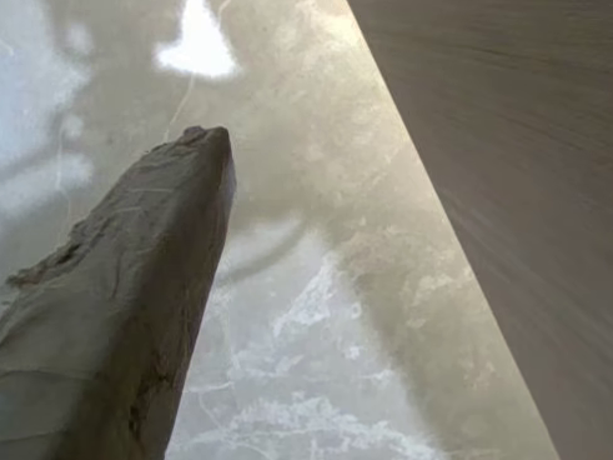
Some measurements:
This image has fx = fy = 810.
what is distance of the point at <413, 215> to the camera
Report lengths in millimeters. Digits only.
498
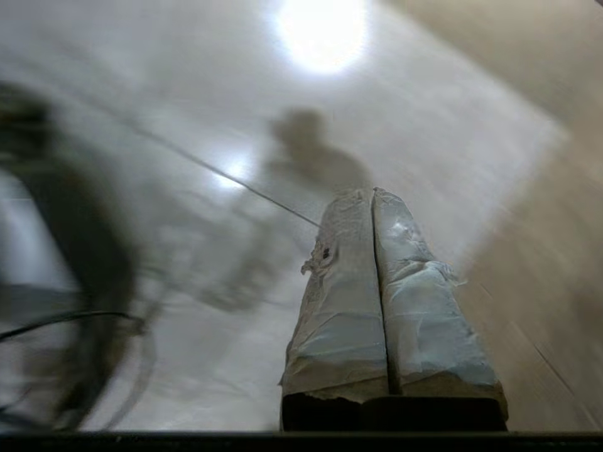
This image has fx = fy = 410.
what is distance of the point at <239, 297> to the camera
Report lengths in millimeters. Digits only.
686
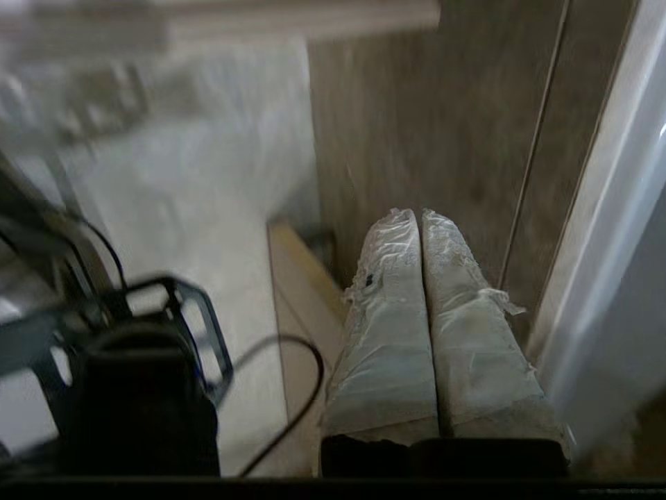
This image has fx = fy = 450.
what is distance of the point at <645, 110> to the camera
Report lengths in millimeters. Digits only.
359
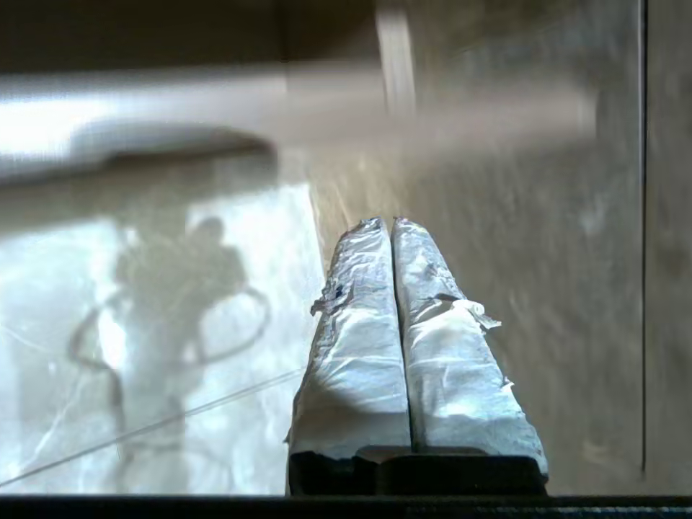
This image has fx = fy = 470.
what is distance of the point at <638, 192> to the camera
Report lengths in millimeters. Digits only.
230
